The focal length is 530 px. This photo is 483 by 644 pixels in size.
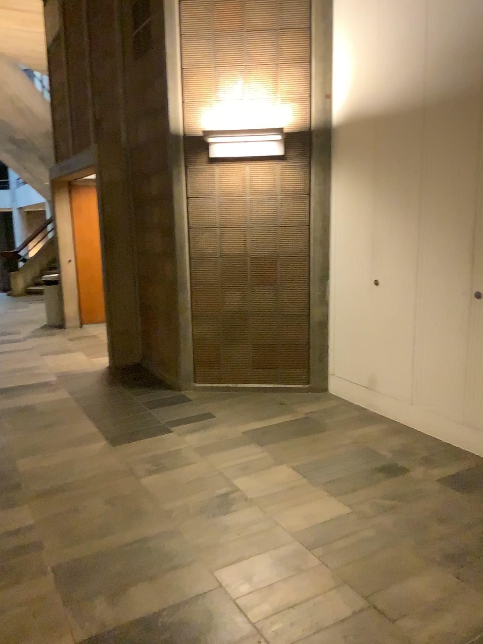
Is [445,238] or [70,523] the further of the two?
[445,238]

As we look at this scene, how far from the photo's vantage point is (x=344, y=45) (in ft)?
13.1

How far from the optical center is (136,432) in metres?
3.85

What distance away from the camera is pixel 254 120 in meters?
4.34

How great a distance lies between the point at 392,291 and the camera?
12.6 ft

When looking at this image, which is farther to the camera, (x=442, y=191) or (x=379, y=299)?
(x=379, y=299)

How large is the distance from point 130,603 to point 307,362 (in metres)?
2.85

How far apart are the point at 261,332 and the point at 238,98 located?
1944 millimetres

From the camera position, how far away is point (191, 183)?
448cm

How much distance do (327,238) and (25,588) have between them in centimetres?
326

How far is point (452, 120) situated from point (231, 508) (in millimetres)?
2613

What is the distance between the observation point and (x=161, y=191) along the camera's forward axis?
4.54 meters

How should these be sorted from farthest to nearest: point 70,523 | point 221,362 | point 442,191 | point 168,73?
point 221,362, point 168,73, point 442,191, point 70,523

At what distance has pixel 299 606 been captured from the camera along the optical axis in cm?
208

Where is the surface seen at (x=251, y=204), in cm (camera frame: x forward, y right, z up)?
(446, 9, 93)

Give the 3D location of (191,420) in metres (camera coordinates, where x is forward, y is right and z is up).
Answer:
(4.07, -0.38, -0.80)

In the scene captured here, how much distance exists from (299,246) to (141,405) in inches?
73.8

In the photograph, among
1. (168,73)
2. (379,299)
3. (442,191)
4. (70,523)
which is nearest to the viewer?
(70,523)

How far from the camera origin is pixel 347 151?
4.14 metres

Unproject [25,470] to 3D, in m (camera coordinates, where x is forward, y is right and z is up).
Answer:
(3.29, -1.33, -0.96)

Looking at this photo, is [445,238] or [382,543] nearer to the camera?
[382,543]

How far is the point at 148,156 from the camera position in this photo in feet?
15.5

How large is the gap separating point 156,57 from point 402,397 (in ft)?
10.9
